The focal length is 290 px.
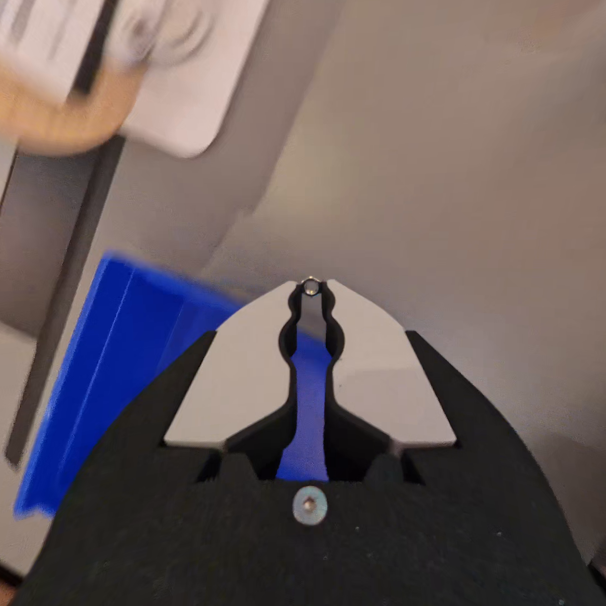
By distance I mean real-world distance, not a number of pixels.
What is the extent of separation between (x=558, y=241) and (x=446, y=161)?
4.76 inches

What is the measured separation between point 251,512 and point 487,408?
0.06 meters

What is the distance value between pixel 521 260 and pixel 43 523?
590 millimetres

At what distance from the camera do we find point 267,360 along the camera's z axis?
3.28 inches

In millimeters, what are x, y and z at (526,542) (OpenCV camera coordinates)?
(37, 40, 46)

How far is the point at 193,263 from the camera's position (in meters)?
0.30

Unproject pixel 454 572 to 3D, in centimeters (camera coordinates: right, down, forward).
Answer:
(2.2, 3.9, 4.0)

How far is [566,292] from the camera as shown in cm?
24.6

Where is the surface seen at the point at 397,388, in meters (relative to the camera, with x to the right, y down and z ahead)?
(0.025, 0.022, 0.074)

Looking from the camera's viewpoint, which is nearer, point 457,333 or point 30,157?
point 457,333

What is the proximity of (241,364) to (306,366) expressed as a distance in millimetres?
210

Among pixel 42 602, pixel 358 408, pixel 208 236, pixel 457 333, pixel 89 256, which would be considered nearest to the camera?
pixel 42 602

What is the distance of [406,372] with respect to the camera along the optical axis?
78 mm

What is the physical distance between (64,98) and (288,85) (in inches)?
7.51

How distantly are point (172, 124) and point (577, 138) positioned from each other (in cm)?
37.1

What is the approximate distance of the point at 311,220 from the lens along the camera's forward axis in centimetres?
28.0

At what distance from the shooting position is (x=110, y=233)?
0.32 m

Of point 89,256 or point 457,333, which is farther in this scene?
point 89,256

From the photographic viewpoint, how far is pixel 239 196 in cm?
29.0

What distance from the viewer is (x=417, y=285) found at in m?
0.27

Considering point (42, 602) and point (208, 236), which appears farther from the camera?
point (208, 236)

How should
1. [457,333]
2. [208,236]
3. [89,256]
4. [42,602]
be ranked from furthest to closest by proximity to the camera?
[89,256] > [208,236] > [457,333] > [42,602]

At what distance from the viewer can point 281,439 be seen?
72 millimetres
